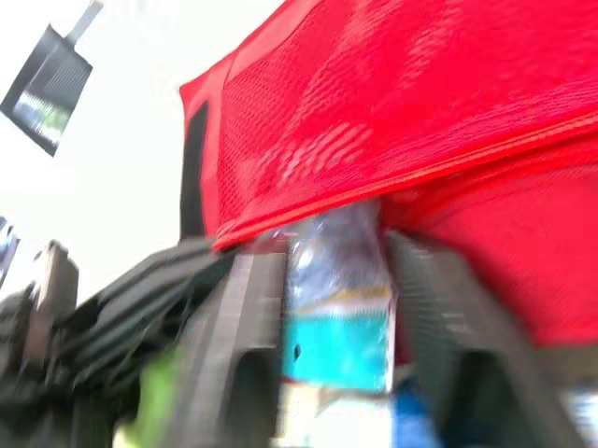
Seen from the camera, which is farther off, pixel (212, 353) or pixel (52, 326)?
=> Pixel (52, 326) is farther.
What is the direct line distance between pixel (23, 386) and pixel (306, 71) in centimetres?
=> About 14.4 centimetres apart.
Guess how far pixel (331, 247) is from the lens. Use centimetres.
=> Estimated at 11.6 centimetres.
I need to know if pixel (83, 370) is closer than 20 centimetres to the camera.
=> yes
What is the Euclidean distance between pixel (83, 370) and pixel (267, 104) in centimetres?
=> Looks like 12.0 centimetres.
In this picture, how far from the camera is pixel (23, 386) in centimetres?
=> 11.1 centimetres, roughly.
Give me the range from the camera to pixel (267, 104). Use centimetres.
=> Roughly 15.5 centimetres from the viewpoint.
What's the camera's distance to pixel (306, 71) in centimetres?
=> 14.2 centimetres.
